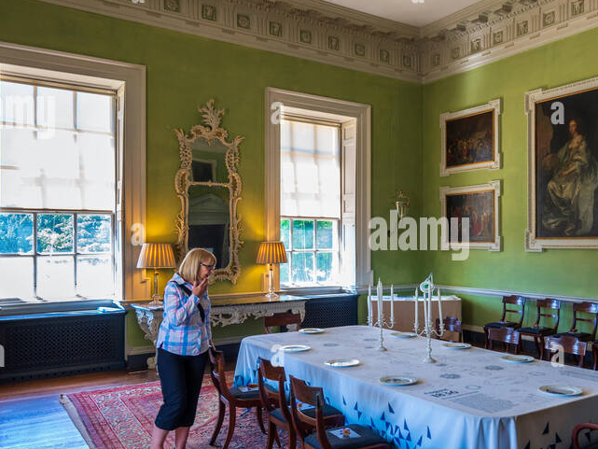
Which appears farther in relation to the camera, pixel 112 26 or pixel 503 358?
pixel 112 26

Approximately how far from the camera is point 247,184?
9616 millimetres

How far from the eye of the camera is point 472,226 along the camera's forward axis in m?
10.0

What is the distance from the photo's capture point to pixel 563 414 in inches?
118

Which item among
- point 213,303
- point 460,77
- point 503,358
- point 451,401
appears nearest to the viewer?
point 451,401

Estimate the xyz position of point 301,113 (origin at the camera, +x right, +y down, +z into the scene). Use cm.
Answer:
(12, -186, 1043)

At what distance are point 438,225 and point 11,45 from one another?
22.5ft

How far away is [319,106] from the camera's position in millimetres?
10334

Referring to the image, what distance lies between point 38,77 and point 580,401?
7.97 m

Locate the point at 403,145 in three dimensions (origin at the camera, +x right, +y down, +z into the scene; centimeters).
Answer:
(199, -148, 1109)

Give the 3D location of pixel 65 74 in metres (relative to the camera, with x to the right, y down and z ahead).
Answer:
(-2.91, -1.90, 8.67)

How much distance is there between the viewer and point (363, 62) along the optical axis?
1078 cm

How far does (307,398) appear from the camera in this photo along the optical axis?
355 cm

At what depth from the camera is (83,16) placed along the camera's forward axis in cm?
876

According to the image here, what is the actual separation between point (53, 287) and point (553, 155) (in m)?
7.26

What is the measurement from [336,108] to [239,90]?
1.74 m

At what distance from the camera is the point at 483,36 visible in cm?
998

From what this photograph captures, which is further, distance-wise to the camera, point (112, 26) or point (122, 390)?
point (112, 26)

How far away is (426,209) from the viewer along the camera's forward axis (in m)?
11.2

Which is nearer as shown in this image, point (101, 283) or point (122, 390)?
point (122, 390)

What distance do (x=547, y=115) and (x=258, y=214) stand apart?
4.73m

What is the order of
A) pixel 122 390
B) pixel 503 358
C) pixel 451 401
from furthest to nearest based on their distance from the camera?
1. pixel 122 390
2. pixel 503 358
3. pixel 451 401

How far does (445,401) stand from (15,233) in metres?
6.91
